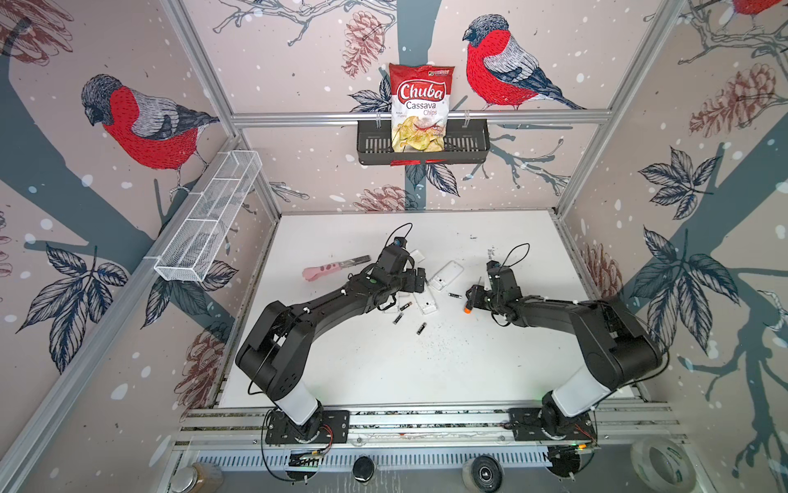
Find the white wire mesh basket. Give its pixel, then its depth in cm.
(207, 214), 80.0 cm
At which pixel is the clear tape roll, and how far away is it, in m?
(660, 465), 0.711 m
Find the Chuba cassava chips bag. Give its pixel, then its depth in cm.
(419, 115), 86.2 cm
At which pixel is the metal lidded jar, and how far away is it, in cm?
(197, 477), 60.8 cm
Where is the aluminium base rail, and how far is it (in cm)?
(214, 427), 75.9 cm
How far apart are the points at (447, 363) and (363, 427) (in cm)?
27.4
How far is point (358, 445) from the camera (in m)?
0.722
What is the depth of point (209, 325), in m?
0.865
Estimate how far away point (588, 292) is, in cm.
101.7
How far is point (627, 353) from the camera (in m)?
0.470
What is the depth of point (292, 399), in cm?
55.4
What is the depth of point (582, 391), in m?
0.567
